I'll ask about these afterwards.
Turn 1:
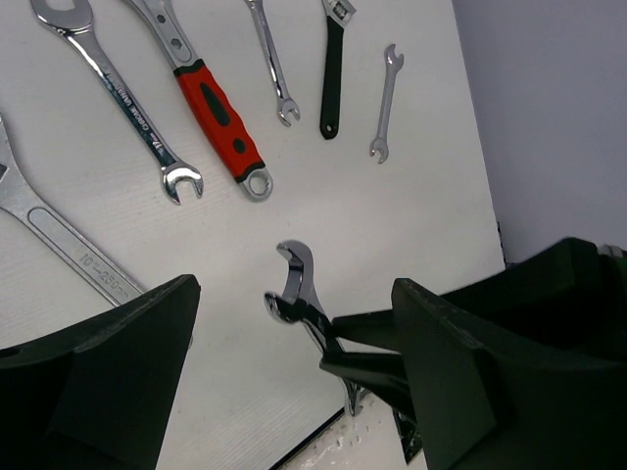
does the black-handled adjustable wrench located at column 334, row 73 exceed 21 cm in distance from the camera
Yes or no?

Yes.

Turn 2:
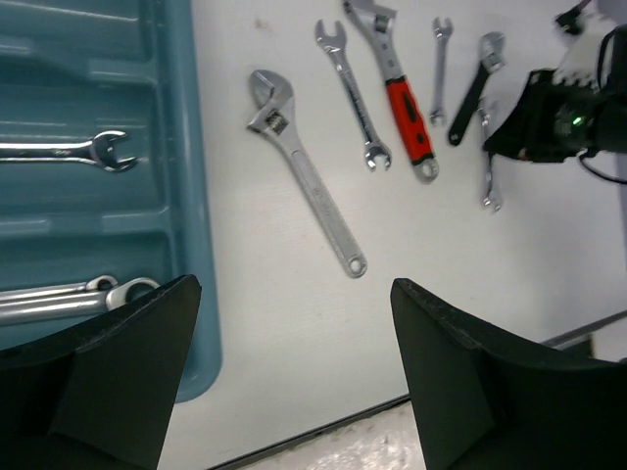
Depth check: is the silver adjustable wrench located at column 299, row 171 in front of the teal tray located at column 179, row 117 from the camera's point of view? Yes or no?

No.

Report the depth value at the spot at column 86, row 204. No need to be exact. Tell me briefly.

Depth: 33 cm.

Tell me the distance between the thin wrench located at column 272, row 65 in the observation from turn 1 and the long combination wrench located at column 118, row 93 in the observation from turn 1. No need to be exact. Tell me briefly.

Roughly 15 cm in a straight line.

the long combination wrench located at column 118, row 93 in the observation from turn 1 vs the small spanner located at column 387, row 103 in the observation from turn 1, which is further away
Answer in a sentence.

The small spanner is the farther one.

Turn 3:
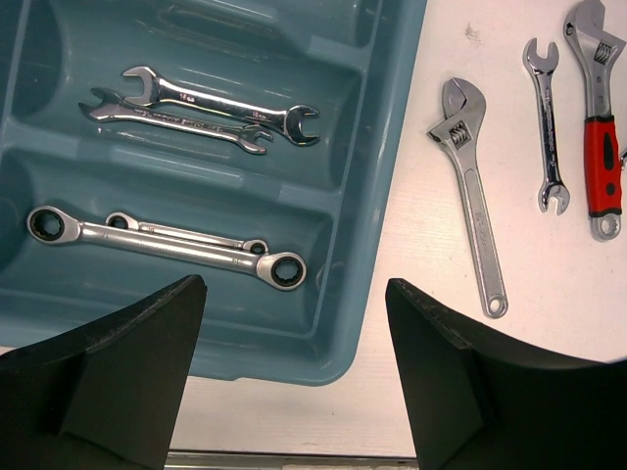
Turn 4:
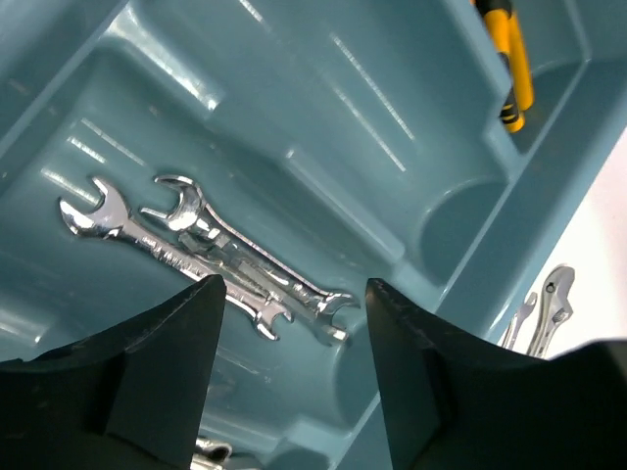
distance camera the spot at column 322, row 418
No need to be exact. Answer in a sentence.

It's 25 cm away.

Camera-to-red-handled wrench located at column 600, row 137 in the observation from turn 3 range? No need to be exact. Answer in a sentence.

That's 40 cm.

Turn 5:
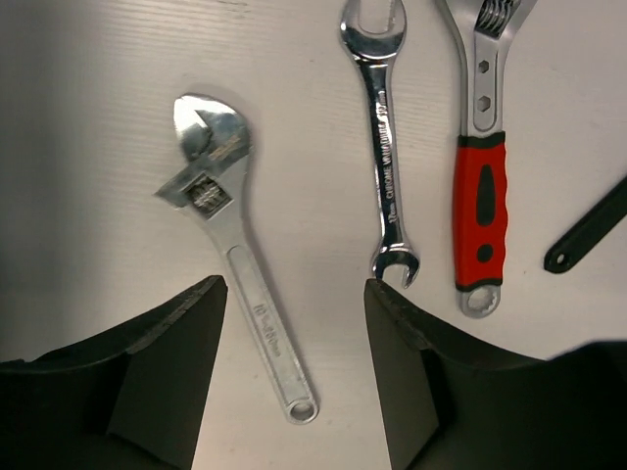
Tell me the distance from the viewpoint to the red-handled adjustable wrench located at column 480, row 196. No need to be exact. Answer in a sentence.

That's 24 cm.

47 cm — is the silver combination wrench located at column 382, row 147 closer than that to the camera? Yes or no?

Yes.

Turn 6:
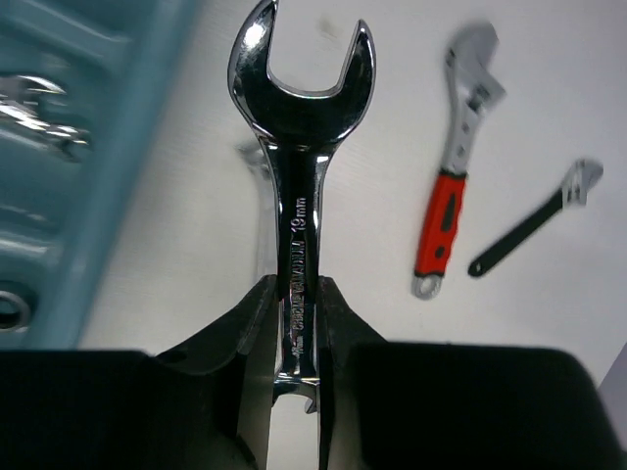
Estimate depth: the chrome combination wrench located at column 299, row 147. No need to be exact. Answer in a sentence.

The depth is 11 cm.

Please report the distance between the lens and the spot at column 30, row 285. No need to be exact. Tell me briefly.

Estimated at 26 cm.

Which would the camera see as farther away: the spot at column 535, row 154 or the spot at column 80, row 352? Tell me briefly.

Probably the spot at column 535, row 154.

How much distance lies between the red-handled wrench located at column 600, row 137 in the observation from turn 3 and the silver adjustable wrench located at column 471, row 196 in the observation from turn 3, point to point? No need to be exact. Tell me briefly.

Somewhere around 16 cm.

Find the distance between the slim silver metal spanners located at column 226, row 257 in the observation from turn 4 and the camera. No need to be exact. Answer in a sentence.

The slim silver metal spanners located at column 226, row 257 in the observation from turn 4 sits about 23 cm away.

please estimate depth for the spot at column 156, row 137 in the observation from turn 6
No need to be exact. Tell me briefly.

Estimated at 27 cm.

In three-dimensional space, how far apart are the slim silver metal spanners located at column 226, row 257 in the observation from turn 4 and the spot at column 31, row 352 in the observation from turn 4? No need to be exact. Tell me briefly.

Looks like 11 cm.

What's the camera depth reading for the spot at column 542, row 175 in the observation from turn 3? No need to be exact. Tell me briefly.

40 cm.

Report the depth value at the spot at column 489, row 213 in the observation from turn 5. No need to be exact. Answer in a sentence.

The camera is 25 cm from the spot at column 489, row 213 in the observation from turn 5.

